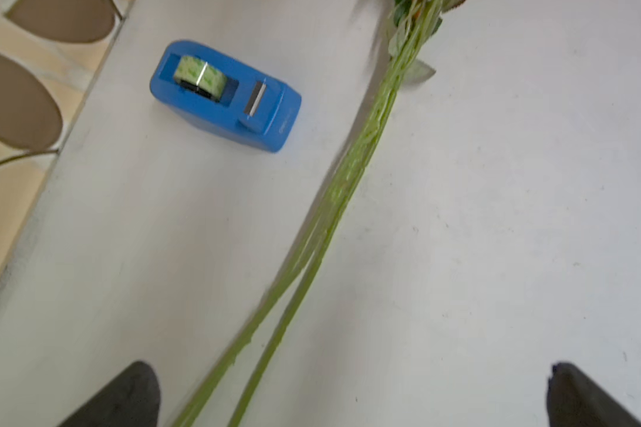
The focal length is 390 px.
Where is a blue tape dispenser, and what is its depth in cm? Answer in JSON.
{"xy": [232, 101], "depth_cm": 30.9}
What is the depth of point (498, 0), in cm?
29.6
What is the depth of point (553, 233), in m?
0.24
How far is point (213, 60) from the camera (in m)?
0.32
